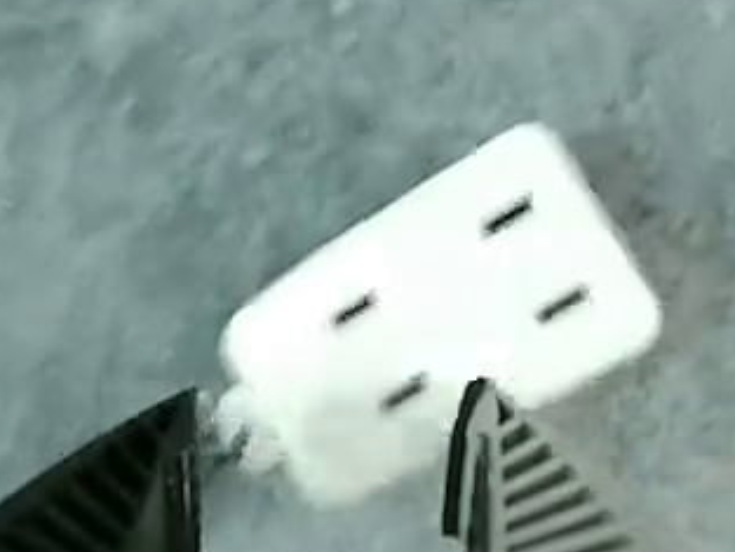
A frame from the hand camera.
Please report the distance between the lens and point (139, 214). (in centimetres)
13.6 centimetres.

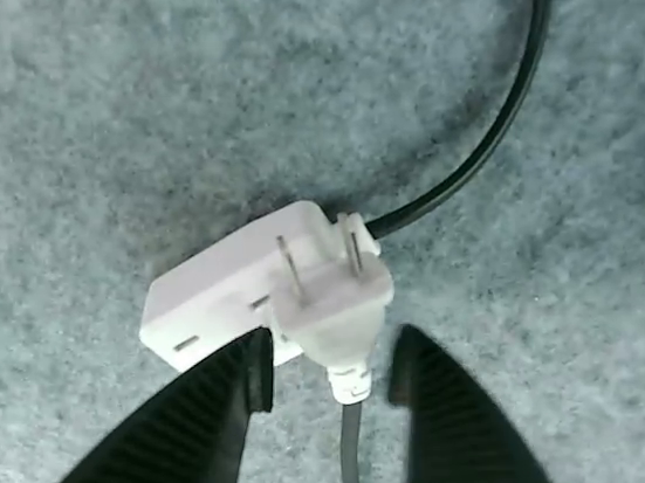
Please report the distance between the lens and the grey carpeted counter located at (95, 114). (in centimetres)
13.2 centimetres.

